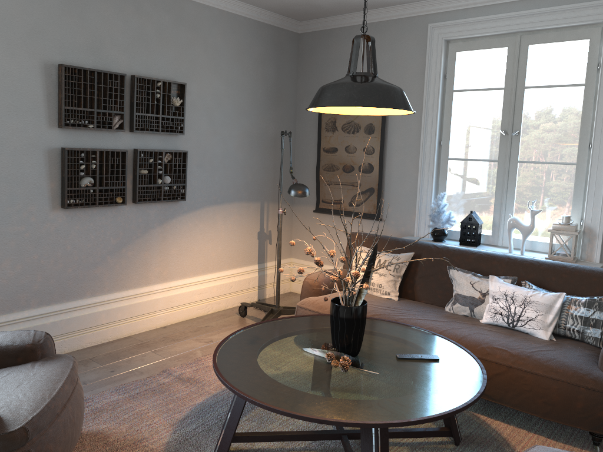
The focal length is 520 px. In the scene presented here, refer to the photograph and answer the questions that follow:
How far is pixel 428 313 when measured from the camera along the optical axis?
3447 mm

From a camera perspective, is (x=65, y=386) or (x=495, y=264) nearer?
(x=65, y=386)

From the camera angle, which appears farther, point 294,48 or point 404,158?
point 294,48

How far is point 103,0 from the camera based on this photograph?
3652 mm

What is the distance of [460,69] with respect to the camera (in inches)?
168

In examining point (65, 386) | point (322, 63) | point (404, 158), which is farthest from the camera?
point (322, 63)

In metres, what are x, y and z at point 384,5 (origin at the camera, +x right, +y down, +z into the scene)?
(0.71, -1.85, 4.45)

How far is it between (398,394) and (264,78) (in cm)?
354

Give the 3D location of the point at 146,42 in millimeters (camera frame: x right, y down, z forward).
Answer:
(-1172, -1359, 3943)

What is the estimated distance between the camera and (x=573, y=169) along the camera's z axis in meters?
3.79

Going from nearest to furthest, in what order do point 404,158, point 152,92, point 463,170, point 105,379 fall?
point 105,379, point 152,92, point 463,170, point 404,158

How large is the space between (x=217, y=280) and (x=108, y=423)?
2095 millimetres

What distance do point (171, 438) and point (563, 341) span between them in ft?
7.42

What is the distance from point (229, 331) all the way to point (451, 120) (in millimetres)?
2529

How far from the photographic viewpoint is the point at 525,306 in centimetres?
313

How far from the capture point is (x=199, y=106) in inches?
173

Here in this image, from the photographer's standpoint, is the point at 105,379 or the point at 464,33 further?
the point at 464,33

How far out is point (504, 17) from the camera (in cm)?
394

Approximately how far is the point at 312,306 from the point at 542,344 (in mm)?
1498

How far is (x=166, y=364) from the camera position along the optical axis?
11.7 feet

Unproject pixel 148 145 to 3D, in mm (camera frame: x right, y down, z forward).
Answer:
(-1188, -603, 4060)

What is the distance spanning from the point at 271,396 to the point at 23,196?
7.51 ft

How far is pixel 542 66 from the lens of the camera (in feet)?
12.7
